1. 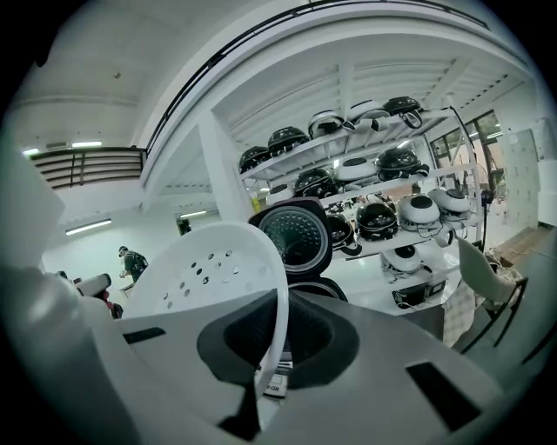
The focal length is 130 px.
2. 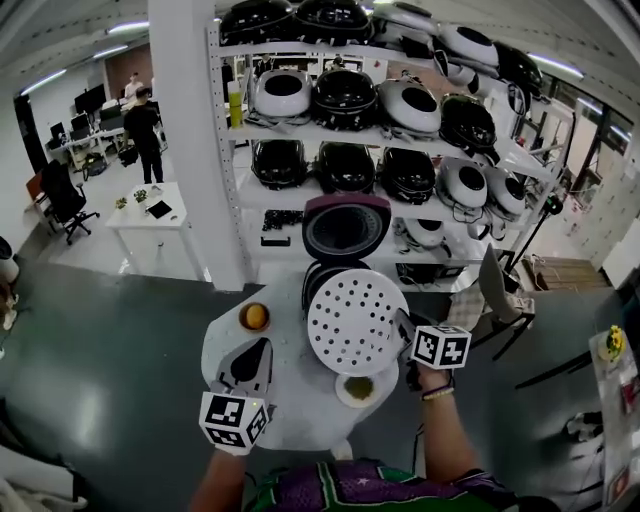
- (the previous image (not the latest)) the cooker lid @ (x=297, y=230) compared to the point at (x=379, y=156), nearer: The cooker lid @ (x=297, y=230).
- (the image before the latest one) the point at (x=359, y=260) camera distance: 144.5 cm.
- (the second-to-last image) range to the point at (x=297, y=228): 41.5 cm.
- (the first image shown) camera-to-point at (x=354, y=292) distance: 100.0 cm.
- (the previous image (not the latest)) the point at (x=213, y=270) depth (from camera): 16.1 cm.
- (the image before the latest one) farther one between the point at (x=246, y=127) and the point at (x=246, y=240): The point at (x=246, y=127).
